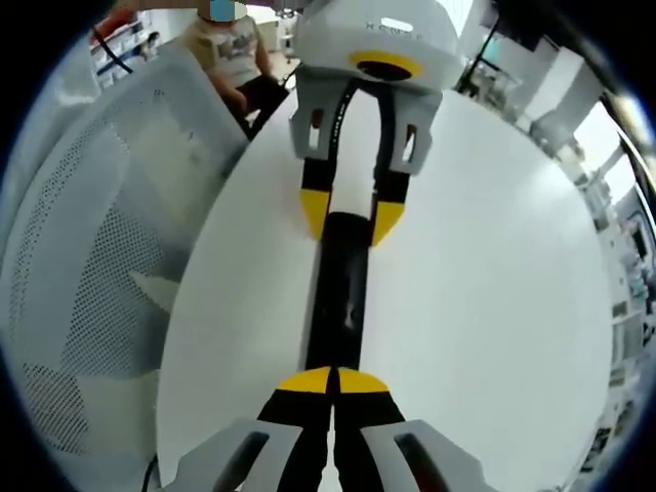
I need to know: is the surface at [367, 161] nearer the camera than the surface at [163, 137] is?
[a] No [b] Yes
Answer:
[a] No
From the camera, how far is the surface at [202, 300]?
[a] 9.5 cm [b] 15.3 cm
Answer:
[b] 15.3 cm
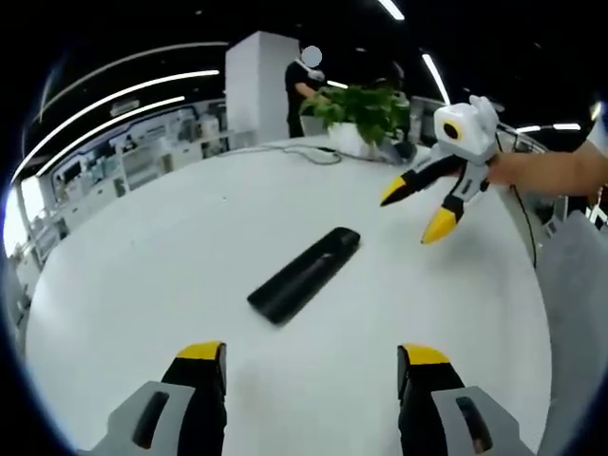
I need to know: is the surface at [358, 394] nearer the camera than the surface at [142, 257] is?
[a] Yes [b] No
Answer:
[a] Yes
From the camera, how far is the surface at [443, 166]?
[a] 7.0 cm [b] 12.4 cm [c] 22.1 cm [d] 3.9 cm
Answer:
[c] 22.1 cm
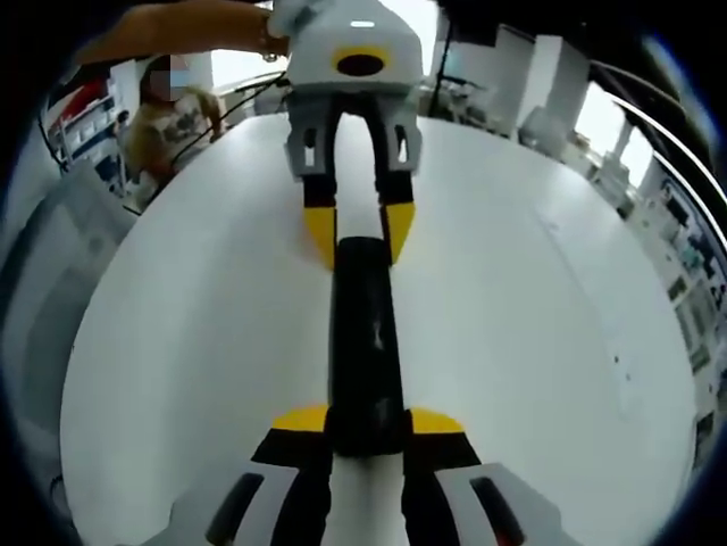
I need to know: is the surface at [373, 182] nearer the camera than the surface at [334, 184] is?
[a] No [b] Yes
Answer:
[a] No
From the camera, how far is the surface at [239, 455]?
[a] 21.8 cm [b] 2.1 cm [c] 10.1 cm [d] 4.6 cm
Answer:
[c] 10.1 cm
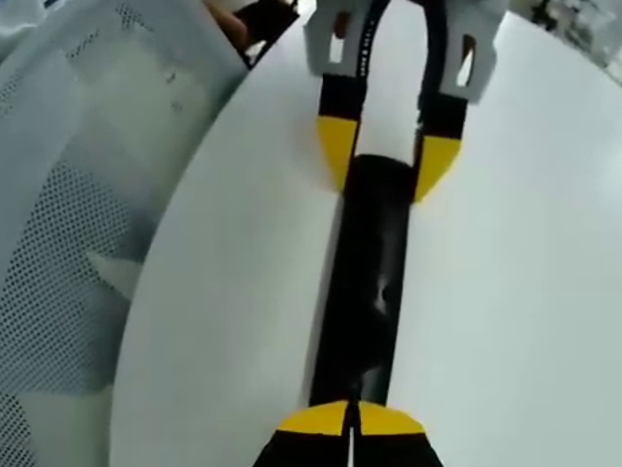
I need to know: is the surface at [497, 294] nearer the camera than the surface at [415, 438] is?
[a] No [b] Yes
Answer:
[a] No
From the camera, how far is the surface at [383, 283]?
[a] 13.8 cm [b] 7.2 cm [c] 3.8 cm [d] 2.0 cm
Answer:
[a] 13.8 cm
